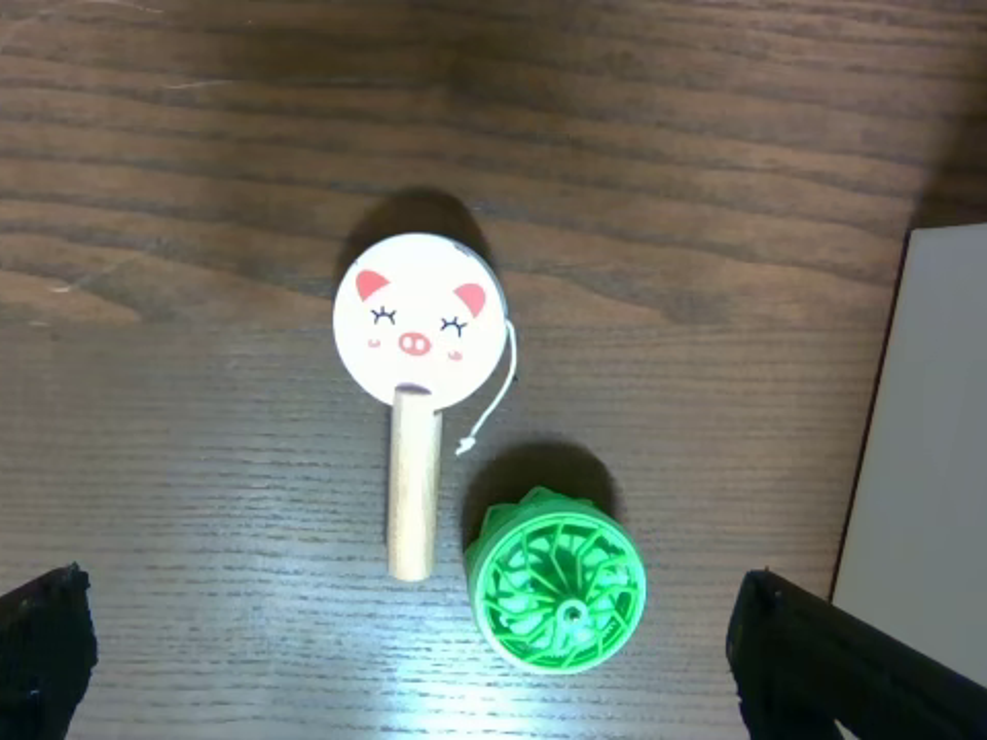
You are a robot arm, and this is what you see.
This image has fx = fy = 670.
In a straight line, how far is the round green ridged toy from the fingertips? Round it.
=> 11 centimeters
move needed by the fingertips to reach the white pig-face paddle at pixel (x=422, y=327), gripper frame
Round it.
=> right by 1 centimeter, then up by 0 centimeters, then forward by 10 centimeters
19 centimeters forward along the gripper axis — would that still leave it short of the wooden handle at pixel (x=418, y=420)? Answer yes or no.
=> no
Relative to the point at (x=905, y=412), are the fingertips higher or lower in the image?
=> lower
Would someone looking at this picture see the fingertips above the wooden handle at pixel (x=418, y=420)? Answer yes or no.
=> no
